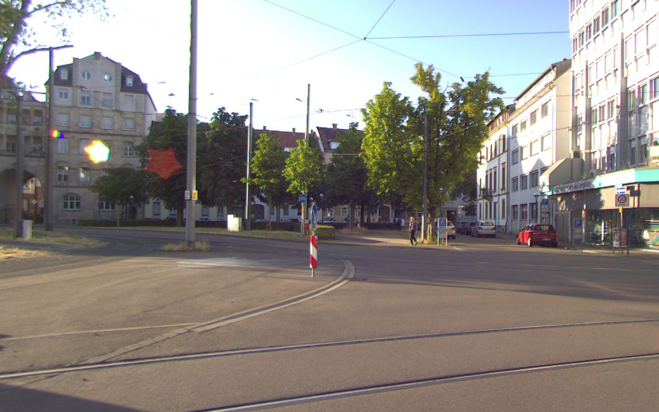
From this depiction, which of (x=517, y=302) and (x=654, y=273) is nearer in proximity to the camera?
(x=517, y=302)

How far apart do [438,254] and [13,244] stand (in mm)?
17214

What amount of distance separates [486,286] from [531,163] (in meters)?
36.4

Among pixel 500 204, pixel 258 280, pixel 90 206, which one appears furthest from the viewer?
pixel 90 206

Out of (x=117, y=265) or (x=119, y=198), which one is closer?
(x=117, y=265)

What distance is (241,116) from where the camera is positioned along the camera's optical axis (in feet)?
151

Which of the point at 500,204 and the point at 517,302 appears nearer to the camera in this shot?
the point at 517,302

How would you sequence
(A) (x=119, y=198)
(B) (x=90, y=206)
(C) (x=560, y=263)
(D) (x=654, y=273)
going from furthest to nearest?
(B) (x=90, y=206) → (A) (x=119, y=198) → (C) (x=560, y=263) → (D) (x=654, y=273)

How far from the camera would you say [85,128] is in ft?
236

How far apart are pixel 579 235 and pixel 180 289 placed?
1194 inches

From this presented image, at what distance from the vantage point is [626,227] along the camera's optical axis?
25.9 metres

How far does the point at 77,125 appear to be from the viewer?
71.7 metres

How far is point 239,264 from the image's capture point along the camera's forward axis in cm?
1245

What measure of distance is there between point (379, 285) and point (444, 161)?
69.1 ft

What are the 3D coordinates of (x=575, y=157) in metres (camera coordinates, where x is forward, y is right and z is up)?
(31.11, 17.62, 3.37)

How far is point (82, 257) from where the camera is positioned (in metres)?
15.6

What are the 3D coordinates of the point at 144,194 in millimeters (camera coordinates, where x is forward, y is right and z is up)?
(59877, -23653, 1376)

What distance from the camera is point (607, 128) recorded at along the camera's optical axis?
1115 inches

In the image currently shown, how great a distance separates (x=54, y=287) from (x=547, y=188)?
30810 millimetres

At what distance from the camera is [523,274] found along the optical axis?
36.5 feet

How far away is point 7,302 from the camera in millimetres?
7283

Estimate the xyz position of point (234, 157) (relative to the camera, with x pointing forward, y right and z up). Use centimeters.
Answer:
(4402, -899, 447)

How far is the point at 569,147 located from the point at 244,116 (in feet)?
97.8
